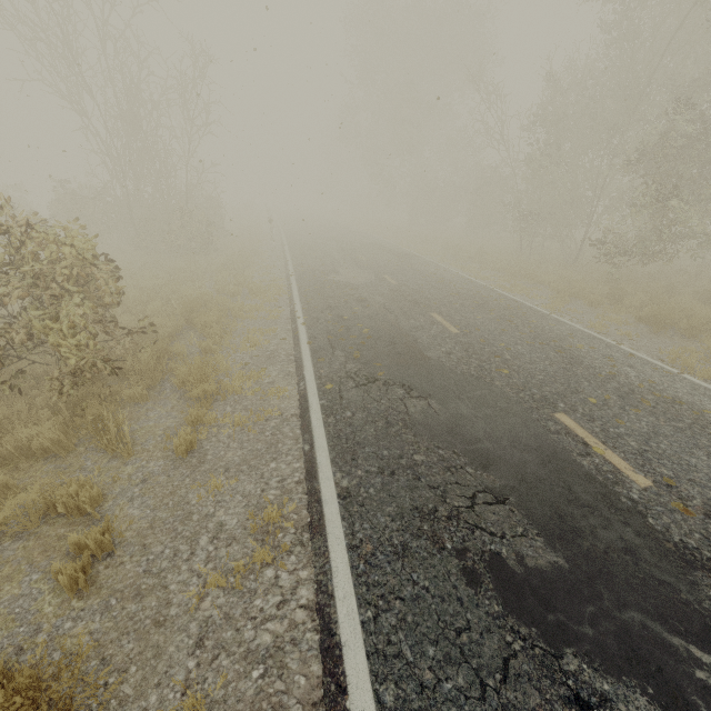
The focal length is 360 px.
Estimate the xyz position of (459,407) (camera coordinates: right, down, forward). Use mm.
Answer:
(1638, 815, 5605)

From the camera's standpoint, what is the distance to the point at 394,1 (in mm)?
27062

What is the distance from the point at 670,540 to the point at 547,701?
215 centimetres

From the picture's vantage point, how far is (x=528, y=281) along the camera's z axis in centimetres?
1459

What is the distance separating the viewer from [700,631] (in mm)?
2758

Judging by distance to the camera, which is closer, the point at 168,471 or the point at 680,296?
the point at 168,471

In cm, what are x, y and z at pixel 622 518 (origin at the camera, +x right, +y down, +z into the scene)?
(279, 170, 371)

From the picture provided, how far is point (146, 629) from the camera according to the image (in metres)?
2.96

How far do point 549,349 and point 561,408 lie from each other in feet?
8.53

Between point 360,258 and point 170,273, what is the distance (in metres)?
8.61

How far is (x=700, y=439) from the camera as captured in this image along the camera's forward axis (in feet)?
16.3

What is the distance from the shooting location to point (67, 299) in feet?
18.4

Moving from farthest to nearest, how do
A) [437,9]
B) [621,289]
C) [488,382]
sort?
[437,9], [621,289], [488,382]

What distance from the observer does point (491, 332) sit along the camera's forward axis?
8.62 m

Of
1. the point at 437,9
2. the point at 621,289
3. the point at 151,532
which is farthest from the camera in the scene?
the point at 437,9

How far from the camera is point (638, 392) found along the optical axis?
616 centimetres

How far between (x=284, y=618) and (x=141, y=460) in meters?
3.00

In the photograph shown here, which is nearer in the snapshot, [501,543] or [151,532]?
[501,543]

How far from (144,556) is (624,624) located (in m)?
4.29

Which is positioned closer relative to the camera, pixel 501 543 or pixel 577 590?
pixel 577 590

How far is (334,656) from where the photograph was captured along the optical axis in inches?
107

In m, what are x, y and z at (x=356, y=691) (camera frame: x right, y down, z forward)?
(0.00, 2.35, 2.49)

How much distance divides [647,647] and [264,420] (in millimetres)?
4840
